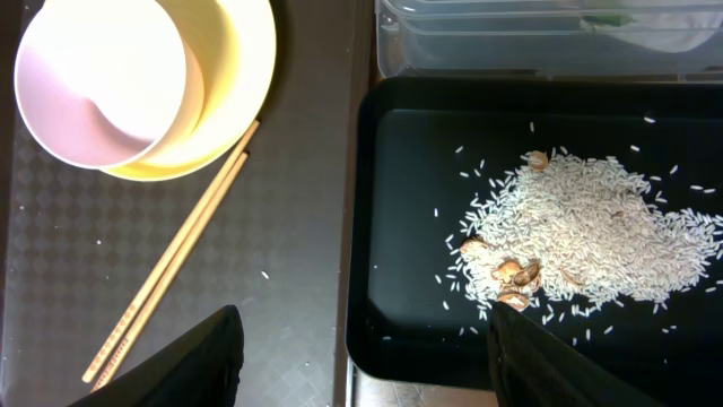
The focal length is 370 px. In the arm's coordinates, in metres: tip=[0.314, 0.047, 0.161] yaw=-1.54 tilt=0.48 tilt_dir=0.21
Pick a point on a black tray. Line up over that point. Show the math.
Black tray: at (425, 117)
Spot straight below the gripper: (381, 261)
Gap right in the image ≈ 0.031 m
Gap up in the image ≈ 0.103 m
Image right, in the arm's axes = (cos(yaw), sin(yaw)) = (cos(-1.54), sin(-1.54)) = (0.031, -1.000)
Image up, in the arm's axes = (-sin(yaw), cos(yaw)) = (1.000, 0.031)
Move = gap right × image right + gap up × image up = 0.031 × (0.031, -1.000) + 0.103 × (1.000, 0.031) = (0.104, -0.028) m
Target = tip + move = (0.314, 0.047) + (0.104, -0.028) = (0.418, 0.019) m
Length of the move = √(0.104² + (-0.028)²) = 0.108 m
Lined up already (within 0.02 m)? 0.108 ≥ 0.02, so no
